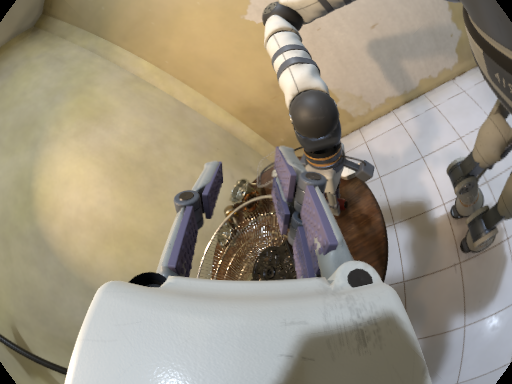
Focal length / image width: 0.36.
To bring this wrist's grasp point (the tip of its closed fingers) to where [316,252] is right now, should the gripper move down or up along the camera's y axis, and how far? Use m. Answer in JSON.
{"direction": "down", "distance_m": 0.028}

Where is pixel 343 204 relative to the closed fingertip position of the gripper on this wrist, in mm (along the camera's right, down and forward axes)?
(199, 34, 246)

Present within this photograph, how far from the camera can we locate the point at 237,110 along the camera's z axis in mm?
1148

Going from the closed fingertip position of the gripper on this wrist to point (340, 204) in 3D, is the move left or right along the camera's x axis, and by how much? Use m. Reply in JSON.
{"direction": "right", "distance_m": 0.193}

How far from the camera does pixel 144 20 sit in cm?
57.0

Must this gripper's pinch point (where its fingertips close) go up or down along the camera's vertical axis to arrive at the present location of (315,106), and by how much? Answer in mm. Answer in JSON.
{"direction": "up", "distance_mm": 96}

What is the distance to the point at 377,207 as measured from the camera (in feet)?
1.143

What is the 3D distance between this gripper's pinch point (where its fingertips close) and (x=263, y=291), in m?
0.095

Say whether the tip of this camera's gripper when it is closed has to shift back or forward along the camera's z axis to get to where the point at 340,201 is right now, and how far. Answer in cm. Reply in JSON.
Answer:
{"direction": "forward", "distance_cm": 25.2}

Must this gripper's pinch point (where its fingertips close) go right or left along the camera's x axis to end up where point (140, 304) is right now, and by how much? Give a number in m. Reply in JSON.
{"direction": "left", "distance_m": 0.019}

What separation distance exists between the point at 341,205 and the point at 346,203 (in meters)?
0.013

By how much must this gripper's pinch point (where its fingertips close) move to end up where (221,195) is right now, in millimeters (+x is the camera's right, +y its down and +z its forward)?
(-180, 25, 853)

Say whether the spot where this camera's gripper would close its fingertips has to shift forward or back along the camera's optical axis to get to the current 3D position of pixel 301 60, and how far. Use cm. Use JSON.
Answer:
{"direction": "forward", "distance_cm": 8.5}

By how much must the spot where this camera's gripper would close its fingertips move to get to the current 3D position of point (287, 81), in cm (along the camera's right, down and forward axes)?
(5.0, -14.8, 9.5)

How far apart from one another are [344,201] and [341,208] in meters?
0.017

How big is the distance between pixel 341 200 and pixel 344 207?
17 mm

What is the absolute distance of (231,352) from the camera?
2.4 centimetres

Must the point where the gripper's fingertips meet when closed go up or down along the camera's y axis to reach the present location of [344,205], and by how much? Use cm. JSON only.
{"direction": "down", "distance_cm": 3.6}

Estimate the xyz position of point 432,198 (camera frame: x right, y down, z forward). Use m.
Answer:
(0.883, 0.033, 0.626)

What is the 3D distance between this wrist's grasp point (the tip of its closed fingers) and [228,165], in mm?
998
